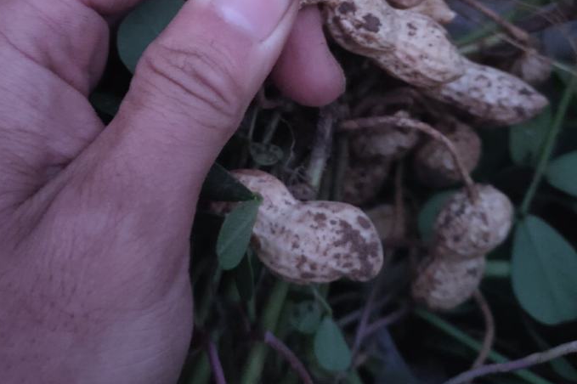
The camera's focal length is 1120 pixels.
Identify the one closer to the camera: the spot at pixel (521, 25) or the speckled peanut shell at (310, 235). The speckled peanut shell at (310, 235)
Depth to the spot at pixel (179, 295), please. Use meters. 0.217m
I need to know: is the spot at pixel (6, 322) over 0.16m from the camera? Yes
